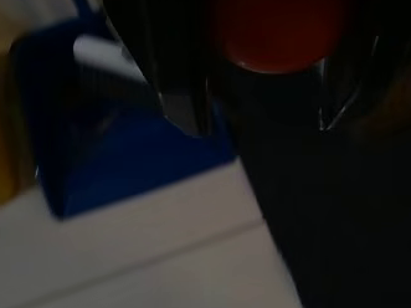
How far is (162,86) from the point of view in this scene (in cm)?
8.0

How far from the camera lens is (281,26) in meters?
0.076

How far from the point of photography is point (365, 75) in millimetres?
81

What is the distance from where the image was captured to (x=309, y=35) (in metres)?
0.077

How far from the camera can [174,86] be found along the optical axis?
8.0 centimetres

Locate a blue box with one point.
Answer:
(118, 138)

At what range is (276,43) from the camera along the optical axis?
0.257 ft
